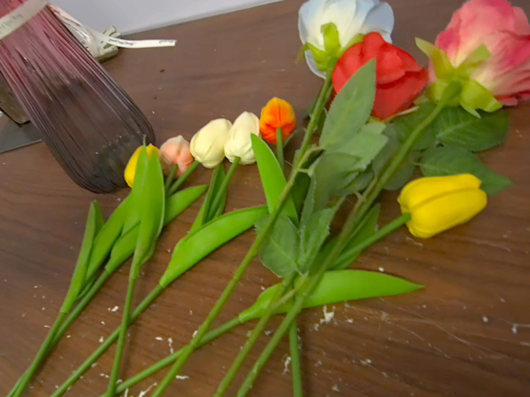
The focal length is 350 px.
Operator: If a function returns true when its first argument is nearer the camera, does `check(the orange tulip at (275, 114), the yellow tulip at (439, 202))` return true?
Robot: no
Operator: Which way, right or left in the image, would the yellow tulip at (439, 202) be shoved if the orange tulip at (275, 114) were pushed straight into it?
Robot: right
Operator: If a lamp at the camera lit two equally pale objects, which would get less light, the yellow tulip at (439, 202) or the orange tulip at (275, 114)?
Robot: the orange tulip
Operator: To widen the gap between the yellow tulip at (439, 202) and the orange tulip at (275, 114) by moving only the orange tulip at (275, 114), should it be shoved right or left in the image?
Robot: left
